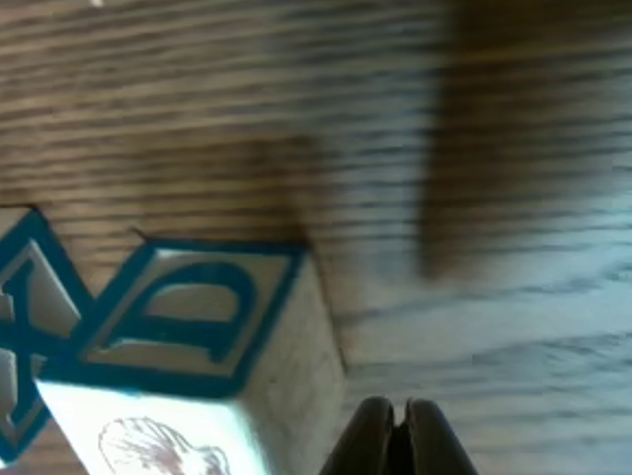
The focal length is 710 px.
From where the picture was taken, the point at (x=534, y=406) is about 11.7 centimeters away.
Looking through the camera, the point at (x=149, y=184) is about 11.1 centimeters away.
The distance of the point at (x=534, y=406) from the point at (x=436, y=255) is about 3.5 centimeters.
